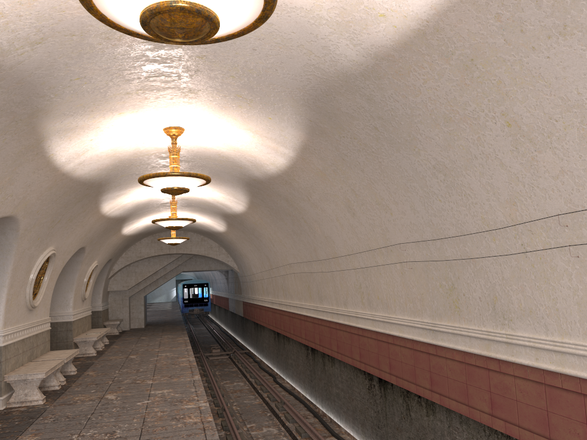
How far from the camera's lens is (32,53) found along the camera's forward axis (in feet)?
13.9

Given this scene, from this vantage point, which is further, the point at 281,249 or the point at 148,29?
the point at 281,249

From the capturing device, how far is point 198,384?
9346mm

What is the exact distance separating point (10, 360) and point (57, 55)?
6.18m

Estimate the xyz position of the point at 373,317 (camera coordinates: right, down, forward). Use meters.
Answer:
(1.19, 1.47, 7.77)

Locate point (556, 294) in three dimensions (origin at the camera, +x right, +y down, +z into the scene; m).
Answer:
(2.04, 0.58, 4.04)

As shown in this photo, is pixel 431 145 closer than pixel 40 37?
No

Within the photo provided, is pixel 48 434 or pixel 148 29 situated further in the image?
pixel 48 434

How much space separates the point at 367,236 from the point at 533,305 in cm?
320

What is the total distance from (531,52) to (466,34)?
449mm

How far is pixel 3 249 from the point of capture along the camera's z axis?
8010mm

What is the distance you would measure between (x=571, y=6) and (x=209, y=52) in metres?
3.20

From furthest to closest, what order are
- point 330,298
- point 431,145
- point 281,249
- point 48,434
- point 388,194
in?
point 281,249
point 330,298
point 48,434
point 388,194
point 431,145

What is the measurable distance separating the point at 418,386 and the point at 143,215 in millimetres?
10695

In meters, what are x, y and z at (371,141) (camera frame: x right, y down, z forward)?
(0.83, -0.83, 5.53)

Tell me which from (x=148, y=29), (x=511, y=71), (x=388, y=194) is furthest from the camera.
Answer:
(x=388, y=194)

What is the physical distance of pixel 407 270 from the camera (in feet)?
21.3

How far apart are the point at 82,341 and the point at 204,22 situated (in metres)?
13.3

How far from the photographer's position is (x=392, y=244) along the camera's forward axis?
6.68 m

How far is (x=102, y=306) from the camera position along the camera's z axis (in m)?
20.1

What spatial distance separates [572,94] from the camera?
318cm

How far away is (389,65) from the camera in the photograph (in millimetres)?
4240

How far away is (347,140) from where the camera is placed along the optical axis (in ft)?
19.3
